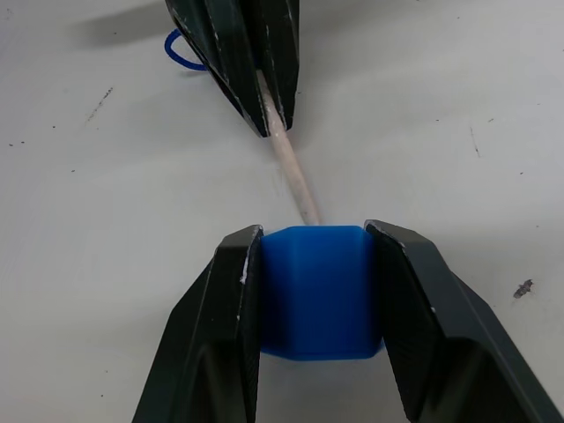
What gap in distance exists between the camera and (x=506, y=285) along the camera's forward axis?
95 mm

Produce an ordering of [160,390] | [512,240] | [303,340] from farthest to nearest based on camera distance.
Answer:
[512,240] > [303,340] > [160,390]

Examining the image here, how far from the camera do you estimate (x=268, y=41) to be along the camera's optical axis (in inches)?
3.66

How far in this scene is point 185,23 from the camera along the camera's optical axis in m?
0.09

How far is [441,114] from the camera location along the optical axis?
0.12 m

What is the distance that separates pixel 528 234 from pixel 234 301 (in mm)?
90

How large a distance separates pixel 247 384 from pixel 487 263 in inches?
2.97

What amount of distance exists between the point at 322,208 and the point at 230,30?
0.06m

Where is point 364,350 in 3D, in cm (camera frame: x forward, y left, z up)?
(7.8, -1.9, -3.2)

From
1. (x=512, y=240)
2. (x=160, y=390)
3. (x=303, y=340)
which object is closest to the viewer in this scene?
(x=160, y=390)

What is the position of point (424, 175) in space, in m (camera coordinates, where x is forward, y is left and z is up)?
(0.110, -0.045, 0.011)

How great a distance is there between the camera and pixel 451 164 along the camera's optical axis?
0.11 meters

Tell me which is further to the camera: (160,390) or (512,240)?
(512,240)

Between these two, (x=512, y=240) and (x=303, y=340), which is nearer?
(x=303, y=340)

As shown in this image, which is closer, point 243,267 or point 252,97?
point 243,267

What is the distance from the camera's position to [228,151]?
0.383 feet

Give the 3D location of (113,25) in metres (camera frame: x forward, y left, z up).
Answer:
(0.148, 0.074, 0.080)

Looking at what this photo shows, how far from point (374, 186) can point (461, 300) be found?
0.05 metres

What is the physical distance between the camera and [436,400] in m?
0.06

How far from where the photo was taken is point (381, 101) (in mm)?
119

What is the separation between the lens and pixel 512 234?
10.1cm

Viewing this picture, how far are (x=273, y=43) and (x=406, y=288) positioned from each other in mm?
71

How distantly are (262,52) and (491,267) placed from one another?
0.291 ft
